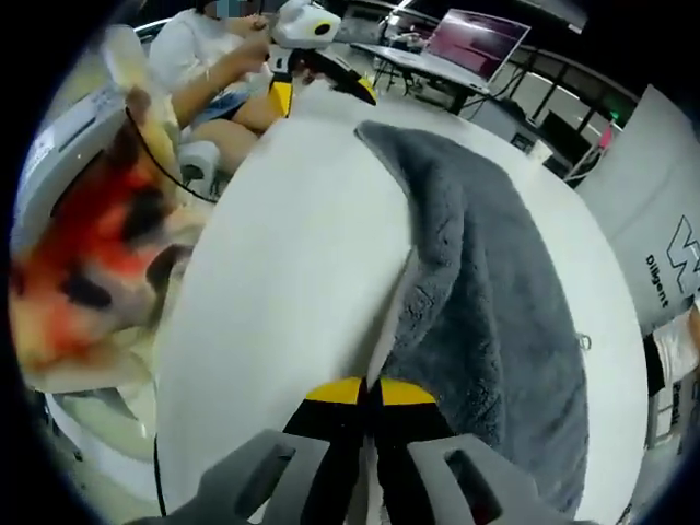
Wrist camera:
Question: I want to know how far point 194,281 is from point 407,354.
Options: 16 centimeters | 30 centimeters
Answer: 16 centimeters

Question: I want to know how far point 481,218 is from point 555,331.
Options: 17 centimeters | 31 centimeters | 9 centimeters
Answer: 17 centimeters

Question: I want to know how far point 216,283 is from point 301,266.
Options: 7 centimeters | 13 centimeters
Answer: 7 centimeters

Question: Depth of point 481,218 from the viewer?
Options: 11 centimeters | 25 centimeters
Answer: 25 centimeters

